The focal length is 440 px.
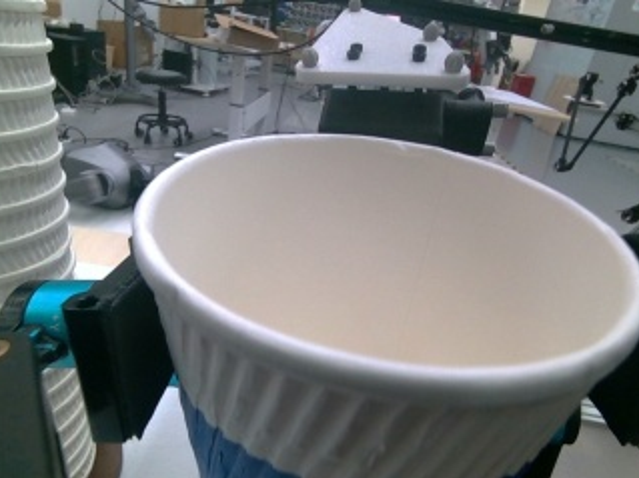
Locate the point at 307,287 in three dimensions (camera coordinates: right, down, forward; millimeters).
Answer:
(-3, 12, 110)

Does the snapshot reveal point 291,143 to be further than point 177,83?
No

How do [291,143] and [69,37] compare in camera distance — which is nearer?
[291,143]

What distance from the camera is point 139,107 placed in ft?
11.95

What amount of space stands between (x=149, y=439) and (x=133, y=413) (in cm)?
27.9

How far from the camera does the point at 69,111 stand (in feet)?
10.33

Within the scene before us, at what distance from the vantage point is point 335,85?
0.14 m

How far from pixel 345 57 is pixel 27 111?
12.4 centimetres

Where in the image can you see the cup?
[379,249]

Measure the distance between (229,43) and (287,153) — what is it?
240.7cm

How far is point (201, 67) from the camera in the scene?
427.5cm

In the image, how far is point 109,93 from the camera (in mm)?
3841

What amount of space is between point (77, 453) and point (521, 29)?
3.282 ft

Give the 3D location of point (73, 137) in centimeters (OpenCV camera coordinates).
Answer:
(-151.0, -62.6, 266.6)

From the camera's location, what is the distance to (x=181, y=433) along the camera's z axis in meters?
0.32

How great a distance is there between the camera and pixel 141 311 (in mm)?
77

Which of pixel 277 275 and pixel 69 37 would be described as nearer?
pixel 277 275

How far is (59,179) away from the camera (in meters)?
0.20
